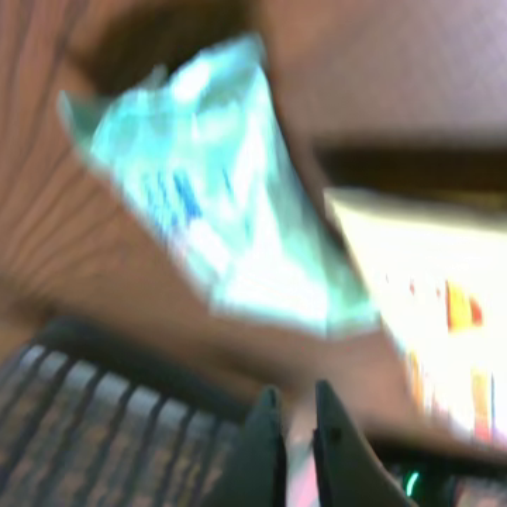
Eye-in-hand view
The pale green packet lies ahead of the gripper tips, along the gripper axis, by 46 mm.
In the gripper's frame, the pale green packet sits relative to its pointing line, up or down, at 48 mm up.
